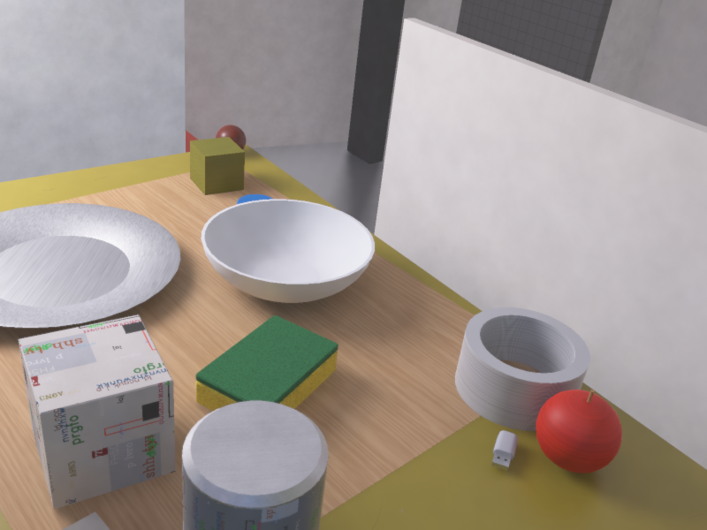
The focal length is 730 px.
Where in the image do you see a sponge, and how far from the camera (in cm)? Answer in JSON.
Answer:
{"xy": [268, 367], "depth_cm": 55.5}

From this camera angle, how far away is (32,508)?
17.97 inches

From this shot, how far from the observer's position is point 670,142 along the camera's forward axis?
0.80m

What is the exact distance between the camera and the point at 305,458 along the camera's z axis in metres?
0.37

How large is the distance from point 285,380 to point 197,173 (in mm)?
394

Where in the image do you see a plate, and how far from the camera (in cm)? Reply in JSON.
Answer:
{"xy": [79, 263], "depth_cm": 69.3}

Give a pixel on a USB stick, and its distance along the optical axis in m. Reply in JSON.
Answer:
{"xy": [505, 450], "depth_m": 0.533}

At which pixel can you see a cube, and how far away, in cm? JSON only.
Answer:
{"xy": [216, 165], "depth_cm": 84.2}

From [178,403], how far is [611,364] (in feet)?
1.97

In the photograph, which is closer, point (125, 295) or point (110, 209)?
point (125, 295)

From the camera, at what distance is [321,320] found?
0.66 metres

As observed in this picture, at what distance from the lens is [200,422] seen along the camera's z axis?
0.38m

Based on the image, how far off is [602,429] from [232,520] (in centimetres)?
27.7

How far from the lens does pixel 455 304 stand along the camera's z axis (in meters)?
0.71

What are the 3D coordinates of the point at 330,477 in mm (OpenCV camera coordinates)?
(-16, 146, 504)

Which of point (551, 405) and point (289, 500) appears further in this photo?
point (551, 405)

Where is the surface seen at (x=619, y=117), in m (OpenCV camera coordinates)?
(0.306, -0.169, 0.843)

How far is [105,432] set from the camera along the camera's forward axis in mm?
447

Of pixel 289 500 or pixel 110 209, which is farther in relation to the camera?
pixel 110 209

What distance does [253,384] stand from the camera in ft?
1.76

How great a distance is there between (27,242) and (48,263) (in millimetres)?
47
